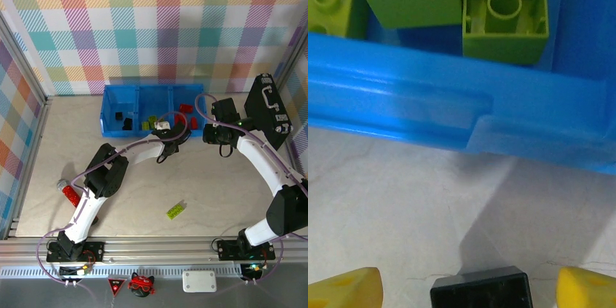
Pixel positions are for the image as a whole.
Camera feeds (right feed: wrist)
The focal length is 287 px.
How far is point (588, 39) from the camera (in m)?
0.085
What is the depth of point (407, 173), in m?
0.121
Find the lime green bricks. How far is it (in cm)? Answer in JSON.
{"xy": [503, 29], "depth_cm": 10.8}
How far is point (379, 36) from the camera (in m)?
0.124
